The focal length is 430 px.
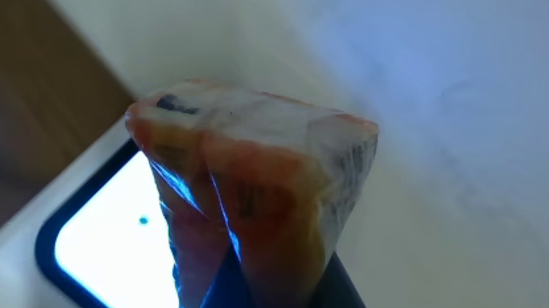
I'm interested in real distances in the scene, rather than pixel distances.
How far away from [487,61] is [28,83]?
0.742ft

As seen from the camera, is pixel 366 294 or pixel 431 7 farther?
pixel 366 294

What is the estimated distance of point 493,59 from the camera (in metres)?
0.166

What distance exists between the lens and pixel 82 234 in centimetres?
15.4

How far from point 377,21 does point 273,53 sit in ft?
0.172

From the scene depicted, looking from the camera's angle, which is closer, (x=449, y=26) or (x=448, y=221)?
(x=449, y=26)

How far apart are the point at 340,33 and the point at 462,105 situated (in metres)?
0.061

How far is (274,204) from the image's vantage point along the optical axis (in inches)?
3.03

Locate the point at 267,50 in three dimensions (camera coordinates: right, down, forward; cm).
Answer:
(-0.3, -5.0, 20.4)

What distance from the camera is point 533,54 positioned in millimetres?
158

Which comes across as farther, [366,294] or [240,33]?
[366,294]

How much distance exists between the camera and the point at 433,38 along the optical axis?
17.1 cm

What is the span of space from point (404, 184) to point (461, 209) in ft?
0.096

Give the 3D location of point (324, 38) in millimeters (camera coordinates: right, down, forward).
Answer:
(22, -52, 189)

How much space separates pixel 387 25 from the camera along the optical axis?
175 mm

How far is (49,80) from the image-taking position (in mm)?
235

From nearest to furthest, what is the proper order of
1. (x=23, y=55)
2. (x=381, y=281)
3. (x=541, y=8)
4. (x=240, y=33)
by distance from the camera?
(x=541, y=8), (x=240, y=33), (x=23, y=55), (x=381, y=281)

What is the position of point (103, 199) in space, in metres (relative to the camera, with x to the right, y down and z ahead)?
(-0.063, 0.016, 0.158)

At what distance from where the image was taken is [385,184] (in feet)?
0.735

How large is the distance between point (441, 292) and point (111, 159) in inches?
7.92

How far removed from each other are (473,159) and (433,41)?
0.060m

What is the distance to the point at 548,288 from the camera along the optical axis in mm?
222

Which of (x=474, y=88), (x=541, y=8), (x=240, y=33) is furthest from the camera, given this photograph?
(x=240, y=33)
